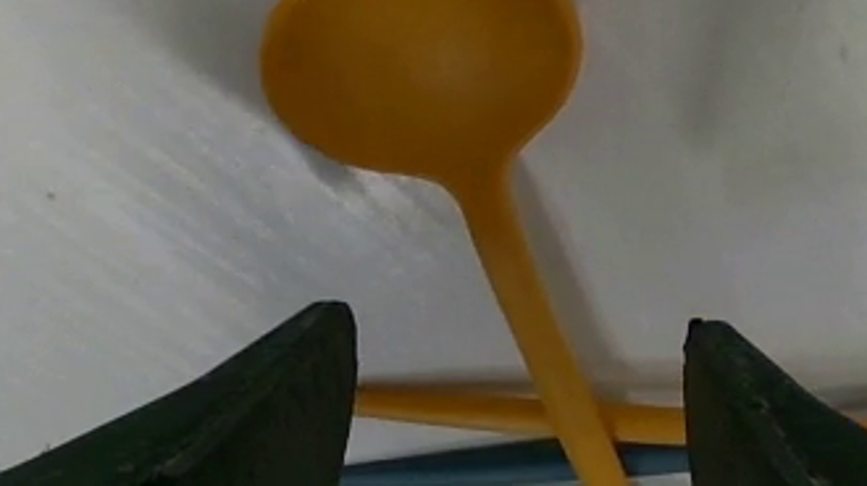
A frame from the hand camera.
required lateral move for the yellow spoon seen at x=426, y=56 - left
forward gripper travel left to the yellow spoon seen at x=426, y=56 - 0.8 in
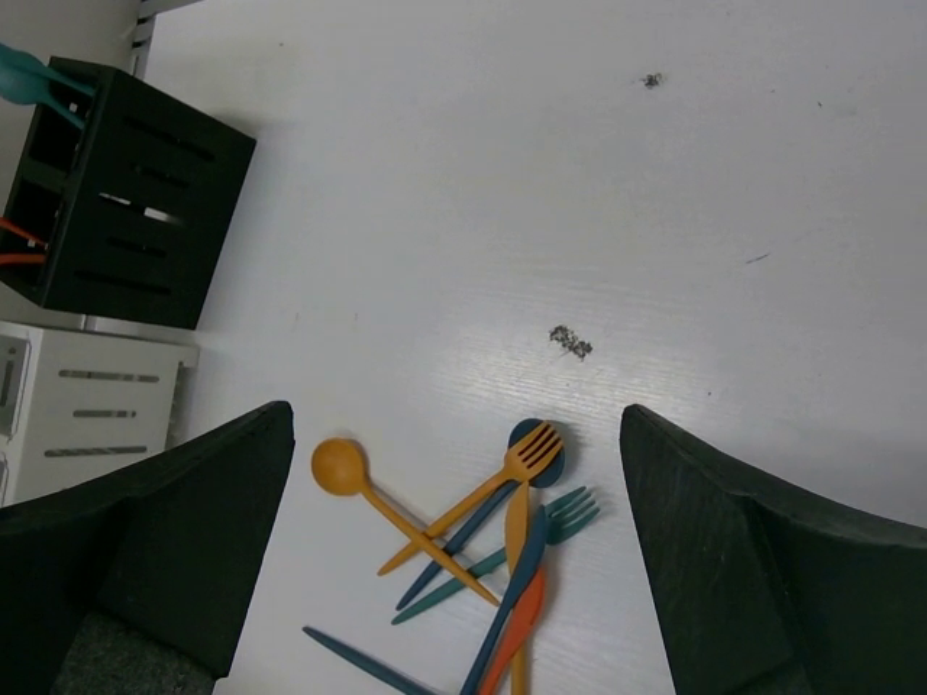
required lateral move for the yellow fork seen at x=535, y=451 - right
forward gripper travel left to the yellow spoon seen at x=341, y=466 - 4.7 in
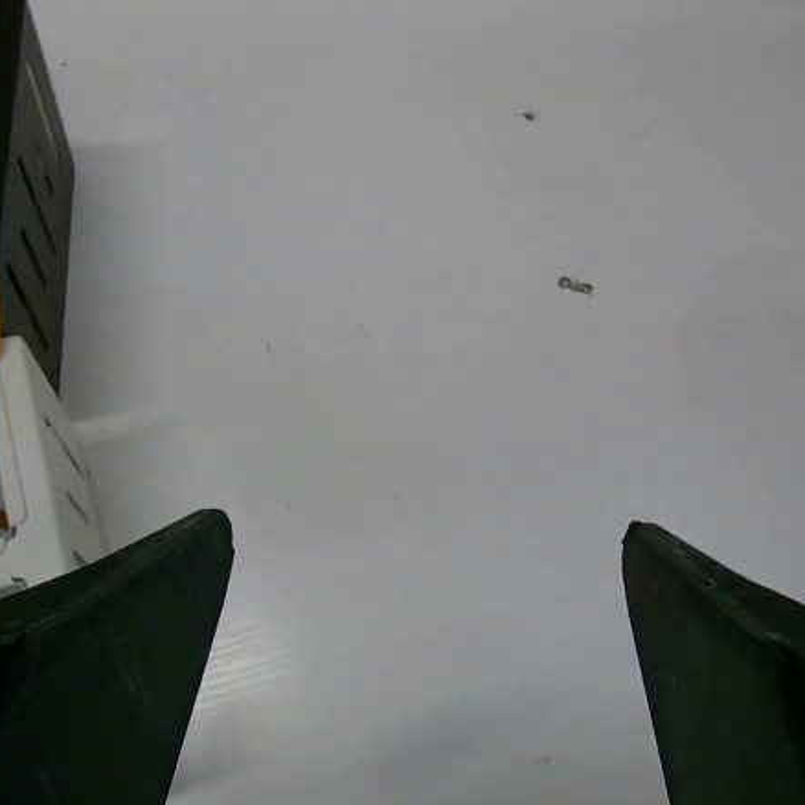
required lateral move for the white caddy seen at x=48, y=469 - left
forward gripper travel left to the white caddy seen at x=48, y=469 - 3.6 in
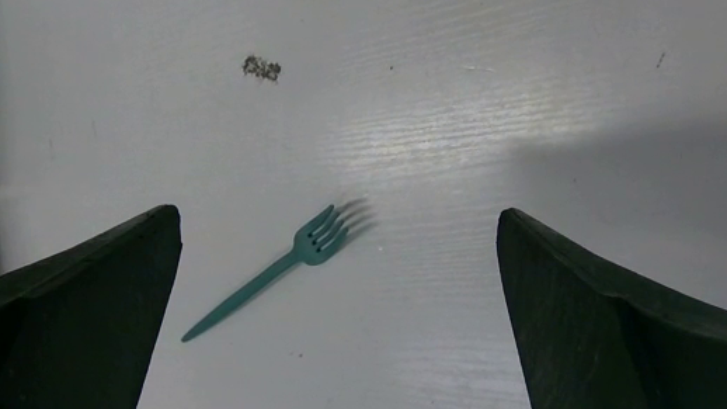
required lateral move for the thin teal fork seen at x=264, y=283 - left
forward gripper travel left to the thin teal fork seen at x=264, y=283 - 2.7 in
